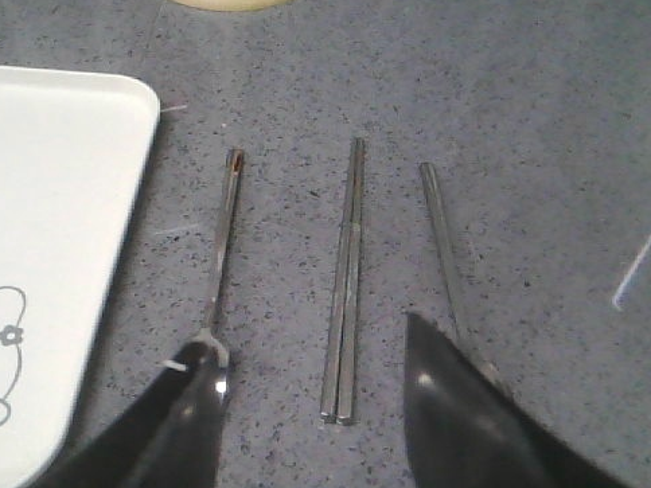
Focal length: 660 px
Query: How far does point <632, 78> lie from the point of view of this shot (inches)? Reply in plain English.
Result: From the lens, point <632, 78> is about 18.8 in away.
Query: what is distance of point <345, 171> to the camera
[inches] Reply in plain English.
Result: The distance between the lens and point <345, 171> is 15.6 in.
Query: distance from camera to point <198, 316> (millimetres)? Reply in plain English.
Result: Relative to the camera, point <198, 316> sits at a depth of 325 mm.
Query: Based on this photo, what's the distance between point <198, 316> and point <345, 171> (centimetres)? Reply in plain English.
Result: Measured in 3D, the distance from point <198, 316> to point <345, 171> is 13.0 cm.
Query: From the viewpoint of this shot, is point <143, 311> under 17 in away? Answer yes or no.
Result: yes
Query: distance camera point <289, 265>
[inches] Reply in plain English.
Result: Point <289, 265> sits 13.7 in from the camera.
